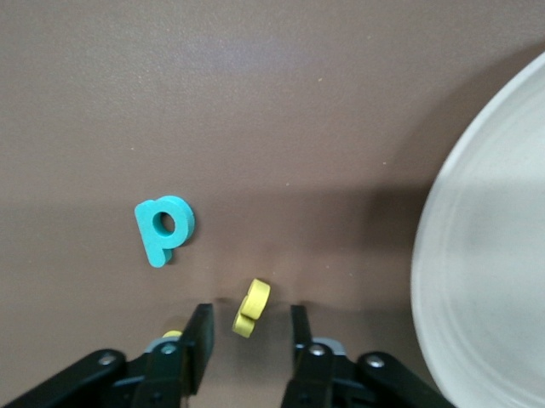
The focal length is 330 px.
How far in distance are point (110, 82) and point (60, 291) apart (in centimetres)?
11.2

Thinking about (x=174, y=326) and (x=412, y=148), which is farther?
(x=174, y=326)

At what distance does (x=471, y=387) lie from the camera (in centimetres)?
14.6

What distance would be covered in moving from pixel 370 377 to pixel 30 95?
0.615 ft

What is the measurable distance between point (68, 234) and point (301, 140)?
127mm

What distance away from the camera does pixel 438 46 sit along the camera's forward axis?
0.13m

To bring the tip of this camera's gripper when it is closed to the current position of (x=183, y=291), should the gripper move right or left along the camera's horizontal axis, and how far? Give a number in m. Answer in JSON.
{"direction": "left", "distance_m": 0.036}

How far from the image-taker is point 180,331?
172 mm

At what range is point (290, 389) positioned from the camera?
9.0cm

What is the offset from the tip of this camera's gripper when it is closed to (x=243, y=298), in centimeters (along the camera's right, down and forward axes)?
(-0.5, -1.3, 0.1)

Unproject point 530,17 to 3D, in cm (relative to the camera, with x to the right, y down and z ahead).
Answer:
(10.0, -7.4, 12.8)

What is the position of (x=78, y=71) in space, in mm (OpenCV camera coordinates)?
(-90, -62, 150)

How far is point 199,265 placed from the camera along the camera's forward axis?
164 mm

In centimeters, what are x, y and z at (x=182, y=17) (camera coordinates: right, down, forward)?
(-4.0, -8.1, 14.1)

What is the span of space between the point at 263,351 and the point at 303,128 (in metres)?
0.11

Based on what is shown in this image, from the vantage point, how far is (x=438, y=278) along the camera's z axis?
0.469 ft

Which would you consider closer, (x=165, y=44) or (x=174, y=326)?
(x=165, y=44)

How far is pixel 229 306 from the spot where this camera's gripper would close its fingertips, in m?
0.01

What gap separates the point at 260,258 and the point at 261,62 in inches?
3.52

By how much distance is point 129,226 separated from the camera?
163 mm

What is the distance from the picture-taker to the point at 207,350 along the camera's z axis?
0.15 meters

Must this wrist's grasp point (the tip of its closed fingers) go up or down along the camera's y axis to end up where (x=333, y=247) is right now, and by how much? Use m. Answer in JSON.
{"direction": "up", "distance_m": 0.040}

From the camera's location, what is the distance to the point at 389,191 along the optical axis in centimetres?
14.6

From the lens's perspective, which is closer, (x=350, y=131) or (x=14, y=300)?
(x=350, y=131)

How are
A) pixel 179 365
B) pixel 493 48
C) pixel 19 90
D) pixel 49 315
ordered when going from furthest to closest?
pixel 49 315
pixel 19 90
pixel 493 48
pixel 179 365

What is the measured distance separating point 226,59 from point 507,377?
0.19 m

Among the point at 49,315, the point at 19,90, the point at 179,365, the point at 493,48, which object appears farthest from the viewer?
the point at 49,315
